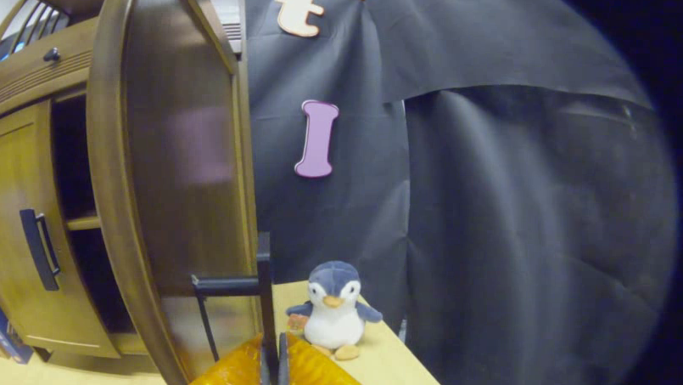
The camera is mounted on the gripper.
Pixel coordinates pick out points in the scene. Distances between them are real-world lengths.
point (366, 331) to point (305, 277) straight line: 17.3 inches
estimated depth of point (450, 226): 31.0 inches
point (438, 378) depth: 28.1 inches
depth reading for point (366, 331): 22.1 inches
